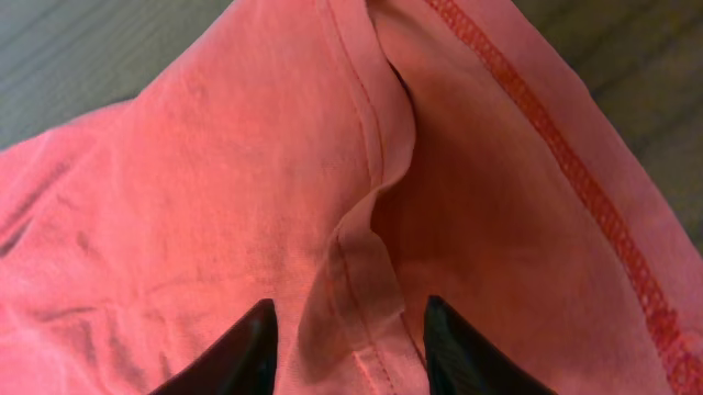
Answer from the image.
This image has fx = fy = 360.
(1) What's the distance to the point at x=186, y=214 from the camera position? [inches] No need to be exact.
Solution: Around 6in
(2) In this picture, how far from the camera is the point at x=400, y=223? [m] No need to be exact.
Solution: Around 0.11m
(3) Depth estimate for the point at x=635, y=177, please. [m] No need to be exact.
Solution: Around 0.09m
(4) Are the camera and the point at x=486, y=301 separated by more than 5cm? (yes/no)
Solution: Yes
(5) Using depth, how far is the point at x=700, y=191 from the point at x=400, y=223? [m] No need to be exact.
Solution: Around 0.08m
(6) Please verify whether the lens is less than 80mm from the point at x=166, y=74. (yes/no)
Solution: No
